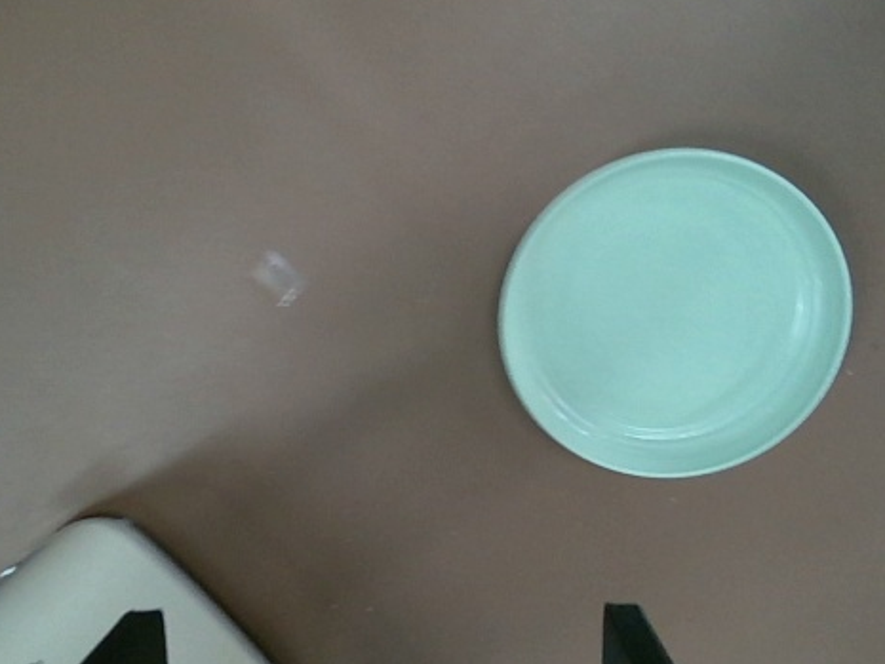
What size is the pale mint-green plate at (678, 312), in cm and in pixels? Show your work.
Real size ≈ 20.0 cm
Edge pixels: (552, 436), (799, 190)
Apparent size = sqrt((799 - 552)^2 + (436 - 190)^2) = 349 px
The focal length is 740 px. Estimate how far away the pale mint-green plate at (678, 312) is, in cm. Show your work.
Distance from the camera = focal length * real size / apparent size = 740 * 20.0 / 349 = 42.4 cm
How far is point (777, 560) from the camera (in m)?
0.498
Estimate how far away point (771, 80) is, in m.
0.406
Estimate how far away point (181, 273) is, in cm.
48.6
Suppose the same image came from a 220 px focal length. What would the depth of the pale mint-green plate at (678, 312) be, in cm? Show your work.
Distance from the camera = focal length * real size / apparent size = 220 * 20.0 / 349 = 12.6 cm
